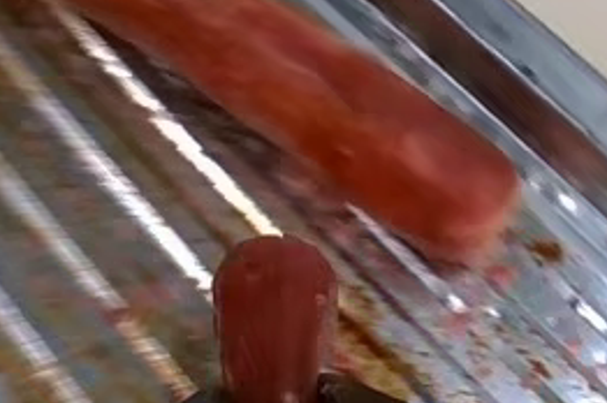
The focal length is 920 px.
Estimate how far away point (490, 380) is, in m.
0.13
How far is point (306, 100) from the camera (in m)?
0.14
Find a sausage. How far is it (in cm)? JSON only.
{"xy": [411, 163], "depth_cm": 13.3}
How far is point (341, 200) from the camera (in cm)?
14.3
